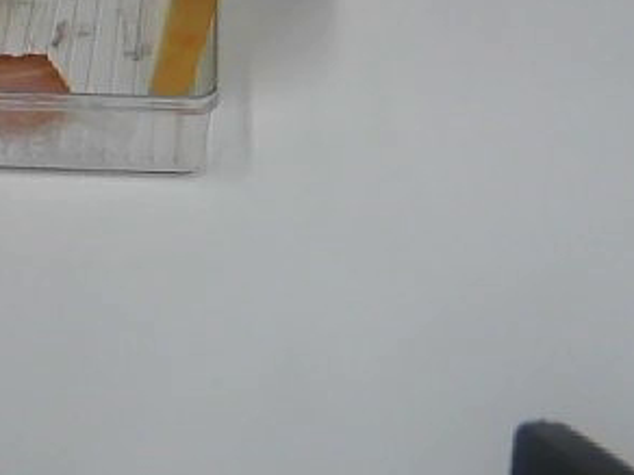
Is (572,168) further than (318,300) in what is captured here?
Yes

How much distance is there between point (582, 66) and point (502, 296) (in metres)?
0.149

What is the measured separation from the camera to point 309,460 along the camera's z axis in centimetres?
38.4

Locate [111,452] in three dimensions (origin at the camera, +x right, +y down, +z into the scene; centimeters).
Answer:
(-7.2, 7.6, 37.8)

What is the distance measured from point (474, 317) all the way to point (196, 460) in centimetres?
12.5

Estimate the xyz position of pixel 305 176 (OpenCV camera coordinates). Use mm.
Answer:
(-5, -26, 472)

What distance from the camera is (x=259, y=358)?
0.410 meters

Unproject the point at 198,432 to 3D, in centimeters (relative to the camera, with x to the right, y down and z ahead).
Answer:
(-4.2, 7.0, 38.6)

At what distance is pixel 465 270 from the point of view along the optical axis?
447 millimetres

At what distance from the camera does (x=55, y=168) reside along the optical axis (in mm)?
460

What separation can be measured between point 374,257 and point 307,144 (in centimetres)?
6.8

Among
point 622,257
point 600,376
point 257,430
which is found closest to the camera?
point 257,430

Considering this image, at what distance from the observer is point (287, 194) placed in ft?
1.524

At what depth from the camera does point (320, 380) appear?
16.00 inches

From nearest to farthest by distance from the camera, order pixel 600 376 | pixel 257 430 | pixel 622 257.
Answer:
pixel 257 430, pixel 600 376, pixel 622 257

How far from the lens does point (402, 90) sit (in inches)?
20.20

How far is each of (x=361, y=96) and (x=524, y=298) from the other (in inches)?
4.96

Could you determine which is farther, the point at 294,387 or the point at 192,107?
the point at 192,107

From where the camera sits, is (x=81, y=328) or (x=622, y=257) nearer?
(x=81, y=328)

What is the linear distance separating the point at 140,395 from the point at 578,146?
0.751 feet

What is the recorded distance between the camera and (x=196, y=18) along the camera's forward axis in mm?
452

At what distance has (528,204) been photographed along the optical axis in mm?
474

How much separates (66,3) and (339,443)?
0.895 feet
